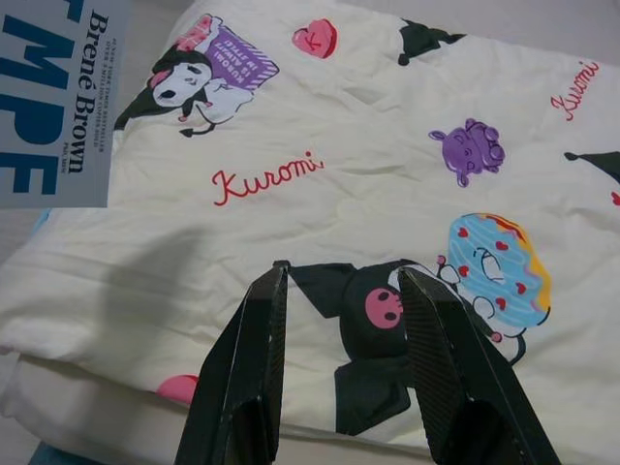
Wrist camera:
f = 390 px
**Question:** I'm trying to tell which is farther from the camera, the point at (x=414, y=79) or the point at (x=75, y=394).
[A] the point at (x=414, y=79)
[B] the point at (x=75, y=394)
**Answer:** A

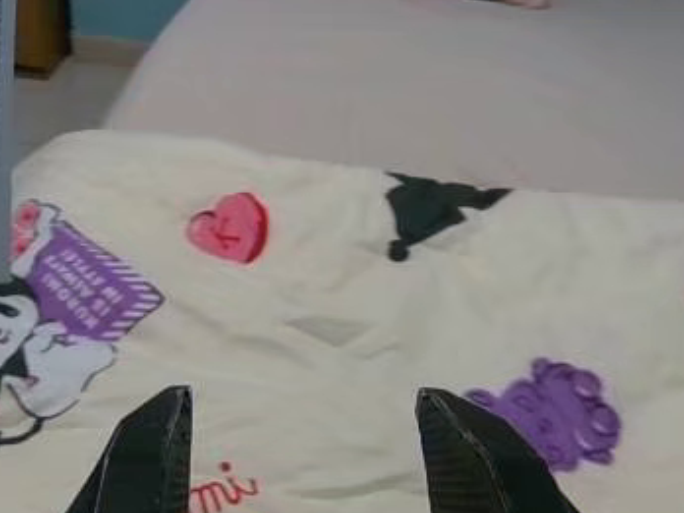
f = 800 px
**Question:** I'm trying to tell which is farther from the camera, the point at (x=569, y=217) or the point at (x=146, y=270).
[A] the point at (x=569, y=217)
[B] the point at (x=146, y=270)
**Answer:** A

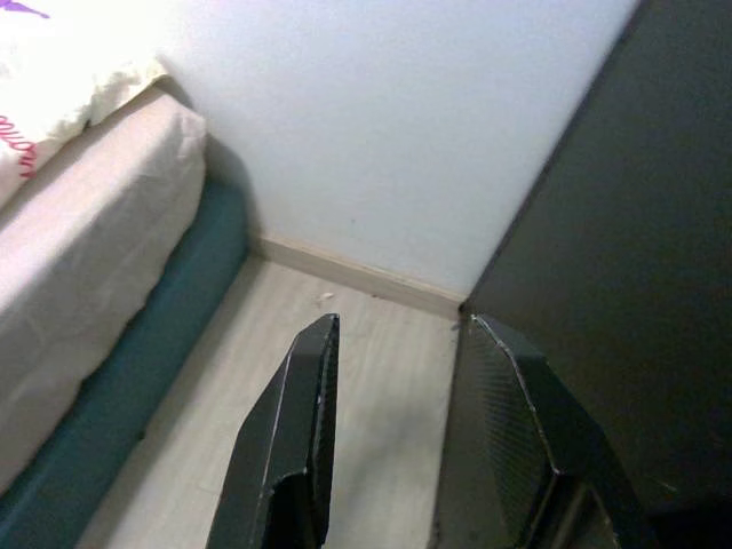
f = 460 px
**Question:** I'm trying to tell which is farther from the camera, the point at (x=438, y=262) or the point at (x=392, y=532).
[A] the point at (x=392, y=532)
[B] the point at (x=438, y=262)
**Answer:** B

